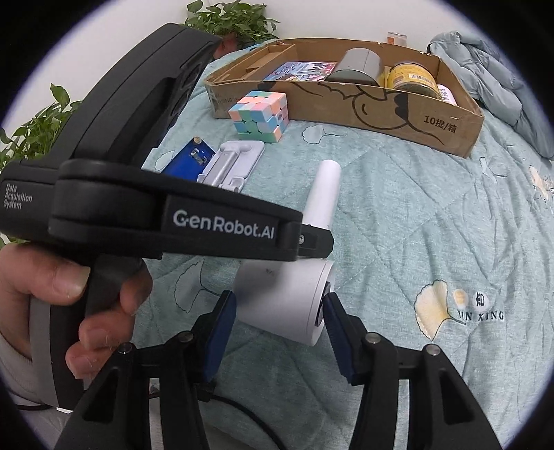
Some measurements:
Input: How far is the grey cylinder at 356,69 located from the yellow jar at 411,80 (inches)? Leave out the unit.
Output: 2.6
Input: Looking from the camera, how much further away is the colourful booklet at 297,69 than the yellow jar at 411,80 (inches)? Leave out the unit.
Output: 5.7
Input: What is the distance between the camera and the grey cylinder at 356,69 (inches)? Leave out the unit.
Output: 6.9
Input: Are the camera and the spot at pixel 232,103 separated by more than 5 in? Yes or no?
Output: yes
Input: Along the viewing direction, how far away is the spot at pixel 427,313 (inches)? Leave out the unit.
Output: 5.1
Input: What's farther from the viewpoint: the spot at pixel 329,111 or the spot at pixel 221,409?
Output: spot at pixel 329,111
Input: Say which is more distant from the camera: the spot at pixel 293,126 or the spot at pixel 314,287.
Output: spot at pixel 293,126
